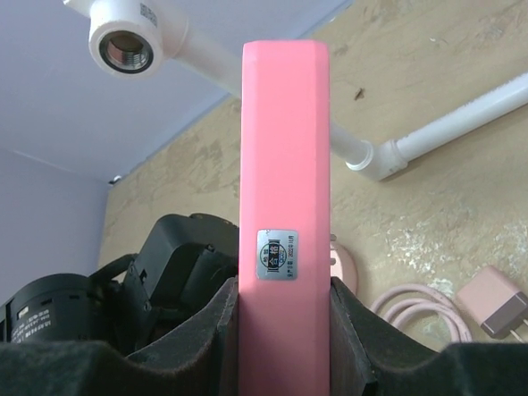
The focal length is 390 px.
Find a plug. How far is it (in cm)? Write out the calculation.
Location: (498, 306)
Edges: (483, 329), (521, 291)
Span in the image = √((521 - 483)² + (329 - 291)²) = 54 px
True span ≈ 4.1 cm
Distance from the camera = focal length · true span / span in the image = 390 · 4.1 / 54 = 29.6 cm
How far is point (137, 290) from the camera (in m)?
0.243
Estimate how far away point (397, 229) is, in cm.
40.3
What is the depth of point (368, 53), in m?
0.499
